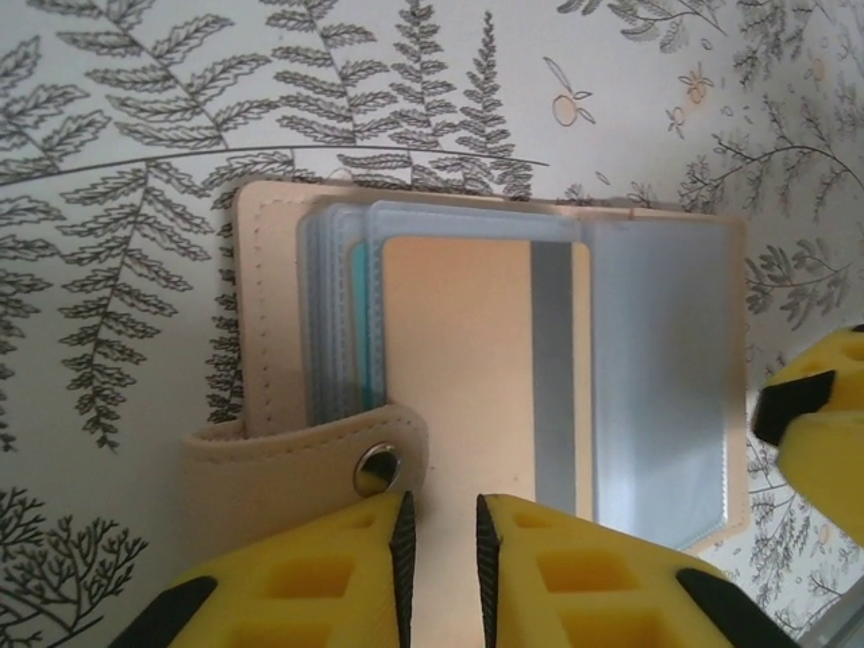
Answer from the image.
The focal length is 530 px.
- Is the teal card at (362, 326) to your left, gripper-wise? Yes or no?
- Yes
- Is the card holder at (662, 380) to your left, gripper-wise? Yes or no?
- No
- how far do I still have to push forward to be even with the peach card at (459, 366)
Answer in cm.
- 2.3 cm
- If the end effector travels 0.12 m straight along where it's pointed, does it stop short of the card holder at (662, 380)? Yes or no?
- No
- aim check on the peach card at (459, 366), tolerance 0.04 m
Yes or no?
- Yes
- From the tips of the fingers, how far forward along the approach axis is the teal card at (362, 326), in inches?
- 0.6 in
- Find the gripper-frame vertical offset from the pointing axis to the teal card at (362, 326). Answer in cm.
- Up: 3.0 cm
